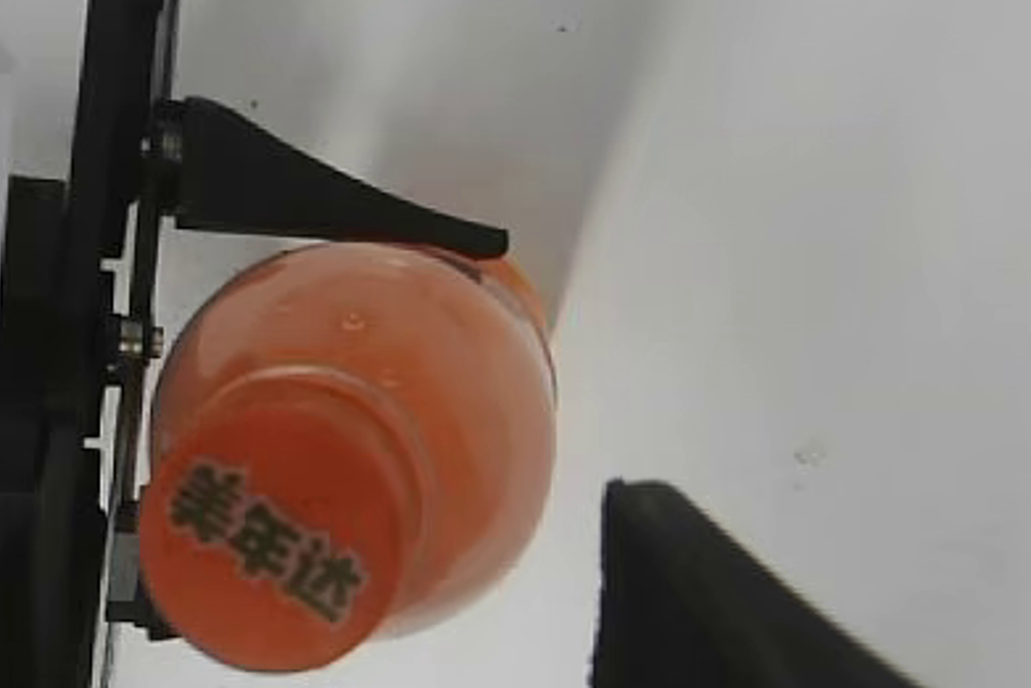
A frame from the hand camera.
Can you estimate how wide the orange cap at [280, 507] actually is? In mm, please. -> around 31 mm
what is distance of the orange cap at [280, 507] to the camera
In mm, please. -> around 142 mm
How far away from the viewer does the bottle at [349, 441] sit? In mm, please. -> around 144 mm
